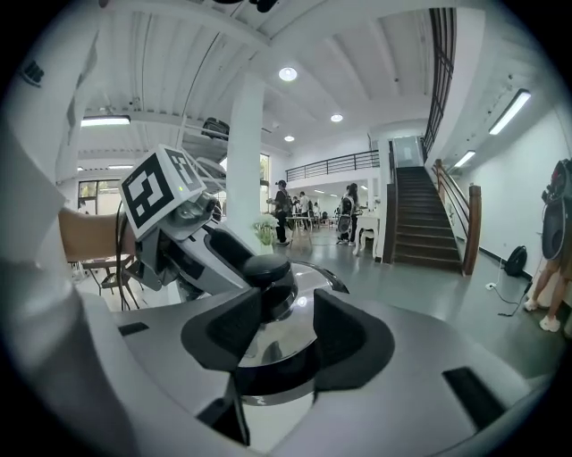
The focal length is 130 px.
In the depth comparison of the spot at (389, 250) and the knob located at (267, 273), the closer one is the knob located at (267, 273).
From the lens, the spot at (216, 125) is about 1.08 meters away.
The direct distance between the knob located at (267, 273) and the spot at (248, 258) works out to 0.06 meters.
The spot at (374, 185) lies at a distance from the spot at (389, 250) of about 4.57 meters.
